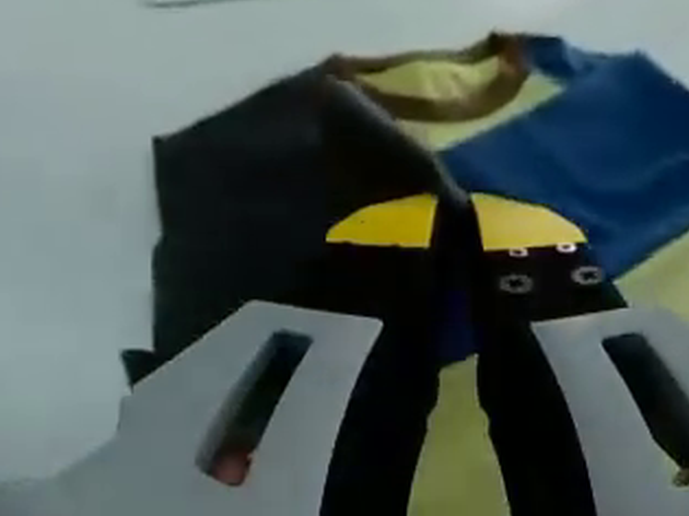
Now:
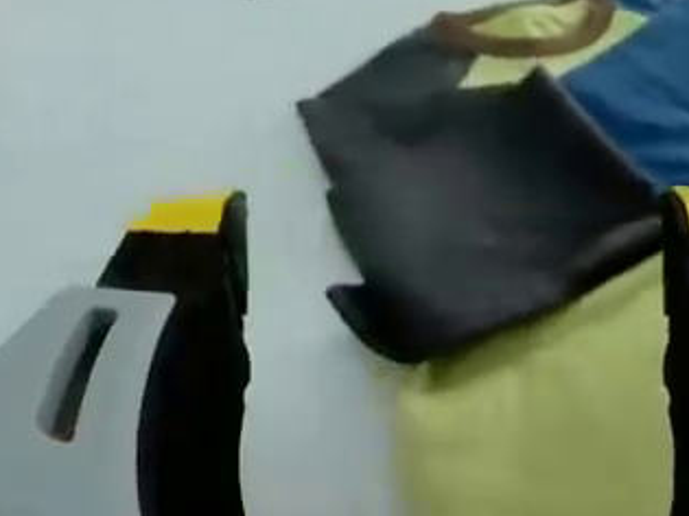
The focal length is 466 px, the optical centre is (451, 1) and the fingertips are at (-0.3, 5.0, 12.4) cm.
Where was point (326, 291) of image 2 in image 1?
[123, 353]
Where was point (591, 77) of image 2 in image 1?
[480, 152]
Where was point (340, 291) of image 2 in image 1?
[134, 357]
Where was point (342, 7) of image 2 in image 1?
[240, 33]
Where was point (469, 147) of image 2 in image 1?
[317, 221]
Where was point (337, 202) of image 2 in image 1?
[162, 257]
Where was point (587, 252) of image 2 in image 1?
[426, 354]
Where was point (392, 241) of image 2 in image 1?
[199, 314]
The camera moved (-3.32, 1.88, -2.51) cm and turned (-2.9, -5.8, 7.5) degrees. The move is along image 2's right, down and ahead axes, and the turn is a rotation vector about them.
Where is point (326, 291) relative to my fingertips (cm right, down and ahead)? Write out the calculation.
Same point in image 1: (123, 353)
Lens distortion: too large to triangulate
Estimated depth ≈ 14.4 cm
Right of the camera ≈ -4.6 cm
Down from the camera ≈ 10.7 cm
Offset = (right, down, depth) - fingertips = (-4.6, 10.7, 14.4) - (-0.3, 5.0, 12.4) = (-4.3, 5.7, 2.0) cm
Between the fingers? no
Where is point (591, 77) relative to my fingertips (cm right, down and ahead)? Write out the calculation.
Same point in image 1: (480, 152)
Lens distortion: too large to triangulate
Estimated depth ≈ 26.1 cm
Right of the camera ≈ 8.2 cm
Down from the camera ≈ 4.4 cm
Offset = (right, down, depth) - fingertips = (8.2, 4.4, 26.1) - (-0.3, 5.0, 12.4) = (8.5, -0.6, 13.7) cm
Between the fingers? no
